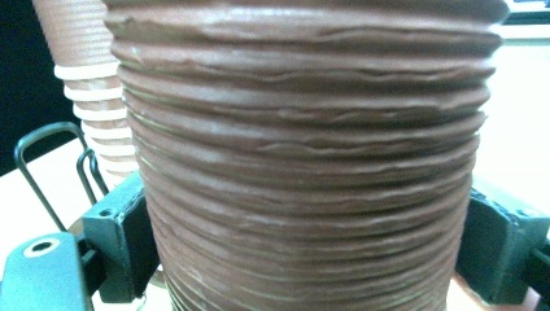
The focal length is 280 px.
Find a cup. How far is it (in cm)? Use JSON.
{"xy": [305, 161], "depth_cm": 4.2}
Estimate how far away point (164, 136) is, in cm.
4.8
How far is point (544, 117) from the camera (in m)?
0.56
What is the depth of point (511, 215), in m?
0.06
